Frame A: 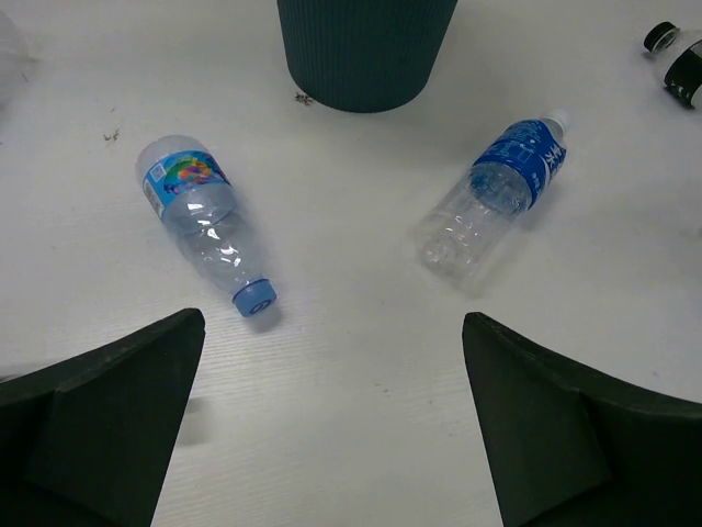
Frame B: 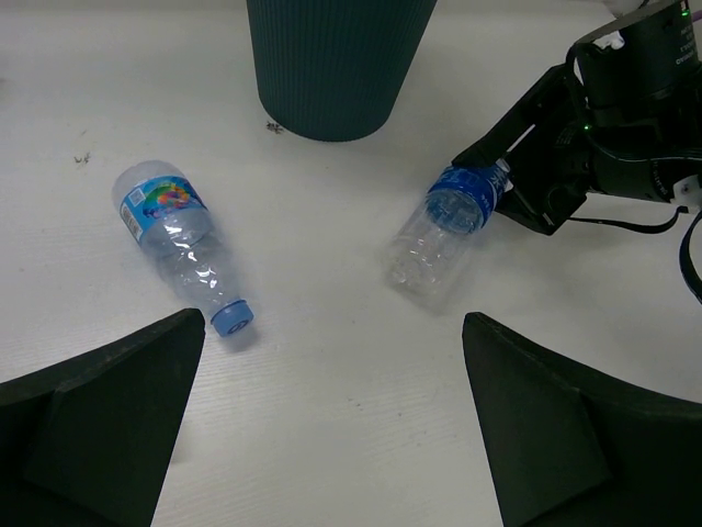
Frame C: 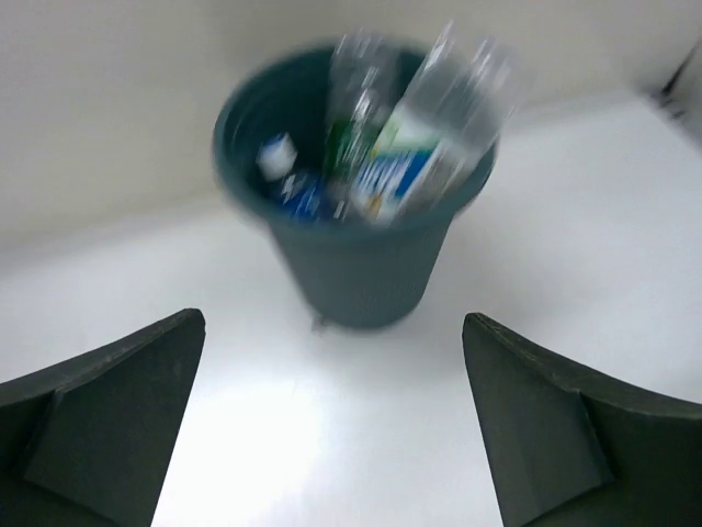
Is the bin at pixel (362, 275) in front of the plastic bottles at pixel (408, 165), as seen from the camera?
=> no
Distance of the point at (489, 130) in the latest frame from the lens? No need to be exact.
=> 294 mm
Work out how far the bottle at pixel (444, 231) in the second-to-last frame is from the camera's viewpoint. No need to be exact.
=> 439 mm
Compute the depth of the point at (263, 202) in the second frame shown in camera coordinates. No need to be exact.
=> 437 mm
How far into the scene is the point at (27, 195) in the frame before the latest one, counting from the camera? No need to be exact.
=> 401 mm
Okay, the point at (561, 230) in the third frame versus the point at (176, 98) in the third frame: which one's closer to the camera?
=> the point at (176, 98) in the third frame
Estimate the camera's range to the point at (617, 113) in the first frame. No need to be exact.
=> 485 mm
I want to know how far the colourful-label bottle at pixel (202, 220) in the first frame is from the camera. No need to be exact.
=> 334 mm
